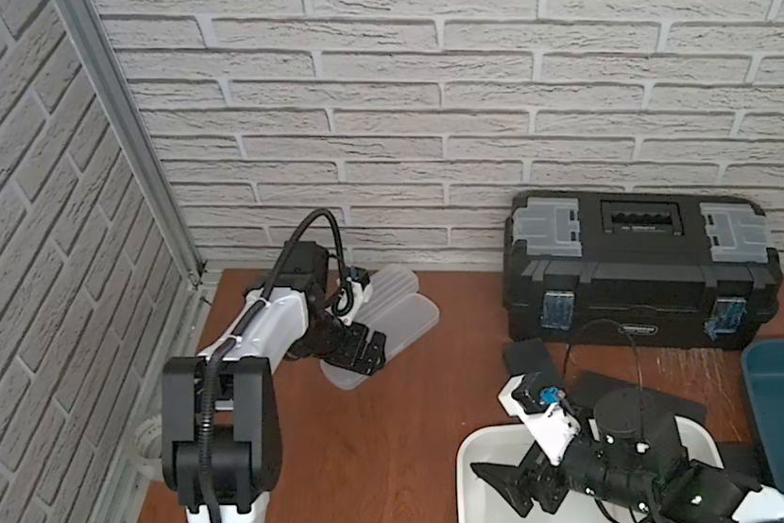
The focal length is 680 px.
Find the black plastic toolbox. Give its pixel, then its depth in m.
(598, 268), 0.996 m
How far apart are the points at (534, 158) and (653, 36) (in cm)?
25.5
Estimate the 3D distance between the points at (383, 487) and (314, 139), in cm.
54.9
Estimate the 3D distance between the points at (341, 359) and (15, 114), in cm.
48.1
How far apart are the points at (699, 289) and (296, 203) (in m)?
0.681
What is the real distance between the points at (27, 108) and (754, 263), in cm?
97.4
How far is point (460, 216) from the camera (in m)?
1.193
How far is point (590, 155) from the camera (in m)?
1.103
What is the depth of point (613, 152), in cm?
110.0
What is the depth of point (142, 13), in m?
0.917
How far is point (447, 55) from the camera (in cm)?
96.5
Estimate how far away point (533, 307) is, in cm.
102.8
